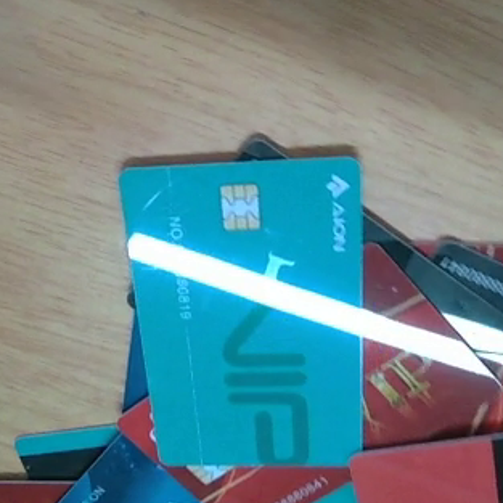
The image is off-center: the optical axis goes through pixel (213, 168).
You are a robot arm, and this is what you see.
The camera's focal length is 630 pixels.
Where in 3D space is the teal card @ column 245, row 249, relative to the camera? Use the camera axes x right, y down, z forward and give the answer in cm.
[0.7, 1.9, 14.7]
